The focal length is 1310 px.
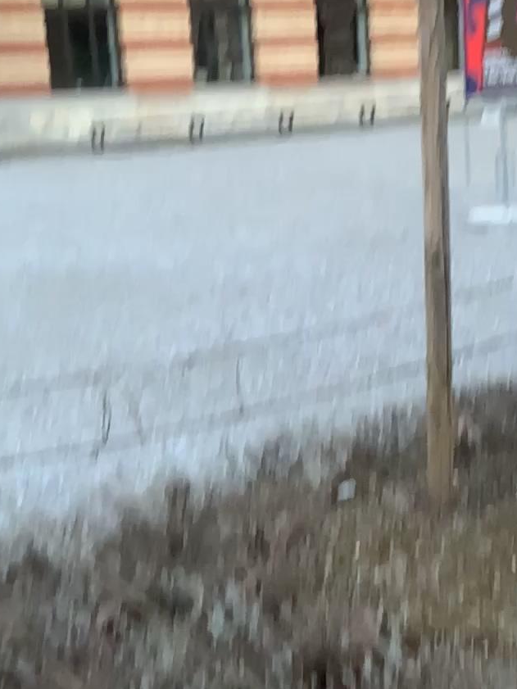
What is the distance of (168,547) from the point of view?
10.4 feet

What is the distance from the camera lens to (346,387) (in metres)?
4.37

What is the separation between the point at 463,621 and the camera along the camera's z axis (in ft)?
9.44

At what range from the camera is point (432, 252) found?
365cm

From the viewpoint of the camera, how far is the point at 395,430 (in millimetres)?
3968

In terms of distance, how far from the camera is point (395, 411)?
4.11 m

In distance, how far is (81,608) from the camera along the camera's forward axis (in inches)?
121

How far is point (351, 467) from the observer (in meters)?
3.75

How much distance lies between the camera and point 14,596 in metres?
3.24
